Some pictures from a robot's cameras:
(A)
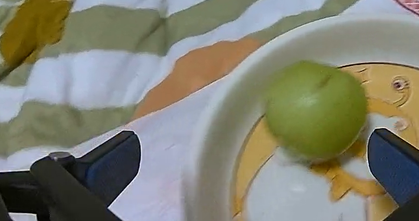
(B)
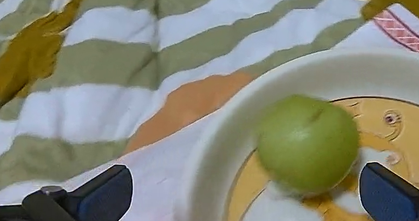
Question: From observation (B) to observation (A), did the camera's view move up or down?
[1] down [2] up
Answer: 1

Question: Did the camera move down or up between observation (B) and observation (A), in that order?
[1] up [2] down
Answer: 2

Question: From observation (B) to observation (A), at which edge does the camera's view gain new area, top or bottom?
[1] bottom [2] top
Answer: 1

